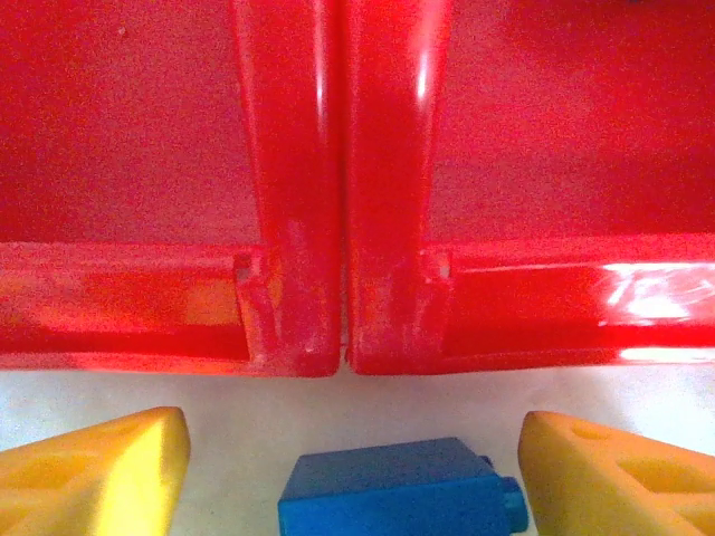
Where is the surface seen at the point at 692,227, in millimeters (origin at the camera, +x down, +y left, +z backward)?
(-11, -87, -111)

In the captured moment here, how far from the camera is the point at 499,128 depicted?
11.5 cm

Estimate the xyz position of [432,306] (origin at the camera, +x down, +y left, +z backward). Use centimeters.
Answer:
(0.5, -1.2, -6.6)

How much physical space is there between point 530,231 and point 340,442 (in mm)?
70

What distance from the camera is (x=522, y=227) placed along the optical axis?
11.1 cm

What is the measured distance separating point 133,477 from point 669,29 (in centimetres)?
16.6

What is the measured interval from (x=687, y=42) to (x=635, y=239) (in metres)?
0.090

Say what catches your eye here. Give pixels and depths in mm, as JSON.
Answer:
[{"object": "blue brick", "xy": [391, 504], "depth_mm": 74}]

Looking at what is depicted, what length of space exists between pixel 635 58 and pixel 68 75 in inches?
6.08

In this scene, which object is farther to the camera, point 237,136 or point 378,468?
point 237,136

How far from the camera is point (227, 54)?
119 millimetres

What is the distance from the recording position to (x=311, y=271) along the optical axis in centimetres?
6.2

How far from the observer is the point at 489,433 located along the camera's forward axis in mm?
106

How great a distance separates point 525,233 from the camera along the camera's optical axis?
0.362ft

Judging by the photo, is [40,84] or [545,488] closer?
[545,488]

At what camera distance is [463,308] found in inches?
2.82

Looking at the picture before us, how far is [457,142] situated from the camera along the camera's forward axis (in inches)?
4.50
